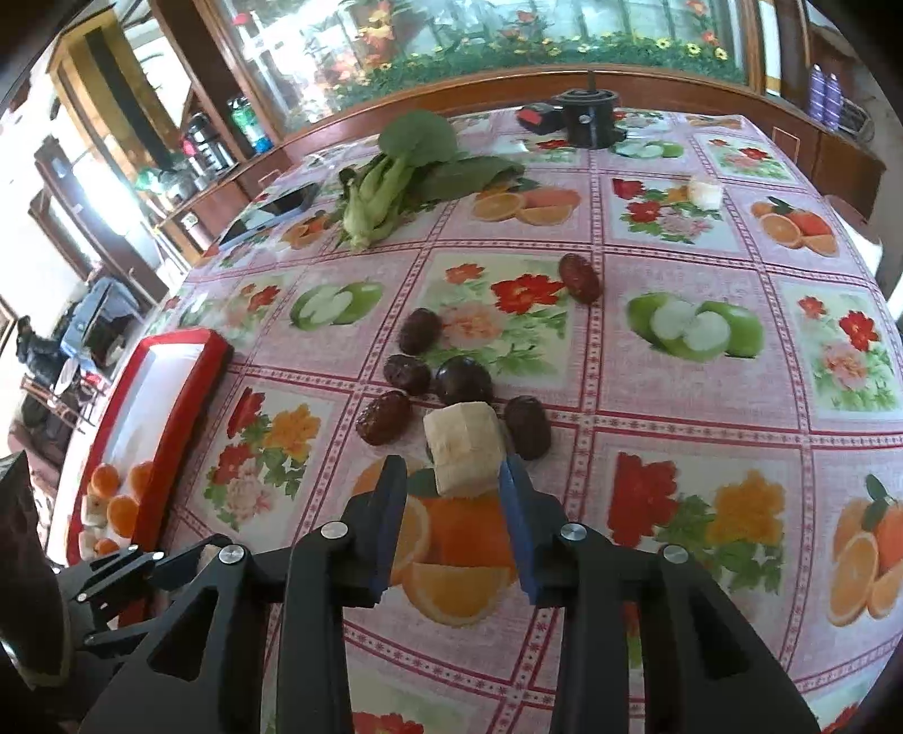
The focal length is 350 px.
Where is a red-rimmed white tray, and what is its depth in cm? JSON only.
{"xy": [158, 398], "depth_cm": 26.1}
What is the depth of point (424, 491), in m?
0.150
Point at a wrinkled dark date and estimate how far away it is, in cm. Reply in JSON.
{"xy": [384, 419], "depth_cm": 15.7}
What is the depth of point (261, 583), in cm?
6.0
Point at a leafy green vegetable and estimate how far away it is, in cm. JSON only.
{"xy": [418, 136], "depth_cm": 28.8}
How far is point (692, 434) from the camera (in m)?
0.125
